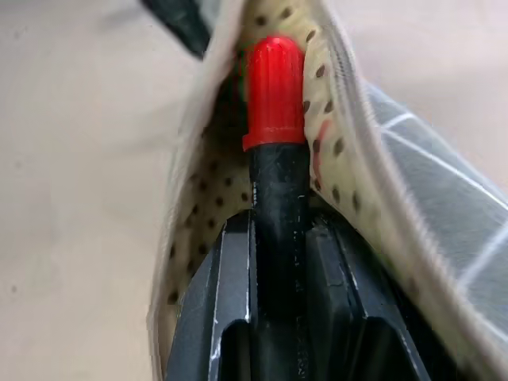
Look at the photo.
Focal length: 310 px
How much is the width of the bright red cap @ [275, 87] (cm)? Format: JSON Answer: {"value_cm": 1.6}
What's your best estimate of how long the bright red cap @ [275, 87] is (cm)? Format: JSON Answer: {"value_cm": 3.0}
